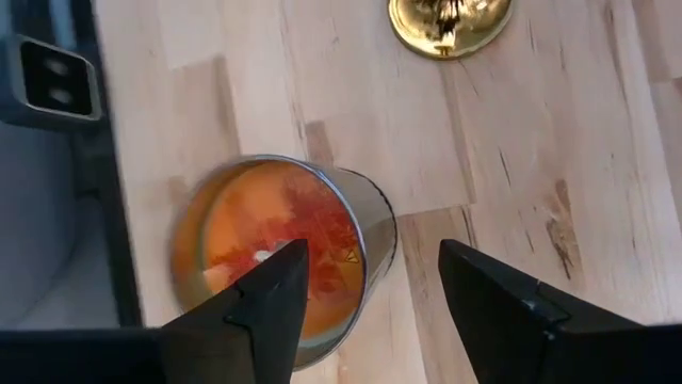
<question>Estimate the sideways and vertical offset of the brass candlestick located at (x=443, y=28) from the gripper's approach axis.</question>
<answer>The gripper should go 39mm right and 73mm up.</answer>
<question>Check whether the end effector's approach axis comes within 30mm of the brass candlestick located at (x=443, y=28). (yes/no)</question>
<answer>no</answer>
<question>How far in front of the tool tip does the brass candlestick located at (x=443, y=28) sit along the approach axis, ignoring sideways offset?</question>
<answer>Around 101mm forward.</answer>
